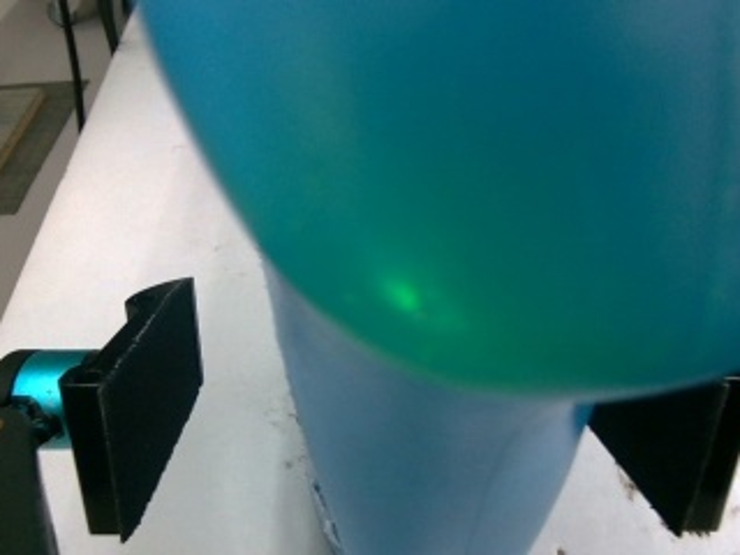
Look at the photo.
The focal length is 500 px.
Operator: Could you tell me how far apart pixel x=21, y=93 and pixel x=84, y=426 really are? A rough figure will do.
Robot: 2.1 m
Operator: Could you tell me how far apart pixel x=56, y=151 and pixel x=26, y=98 really are? A rough figure will do.
Robot: 0.4 m
Operator: Could you tell me how far apart pixel x=317, y=507 and pixel x=42, y=86 really are? A rough figure will do.
Robot: 2.1 m
Operator: Which object has the greater depth, pixel x=630, y=502 or pixel x=42, y=86?
Robot: pixel x=42, y=86
Operator: closest to cam between pixel x=21, y=93 and pixel x=317, y=507?
Robot: pixel x=317, y=507
Operator: How far away from the viewer does pixel x=56, y=151 sit? A rough figure will do.
Robot: 1.5 m
Operator: Which object lies further away from the lens, pixel x=26, y=98 or pixel x=84, y=426?
Robot: pixel x=26, y=98
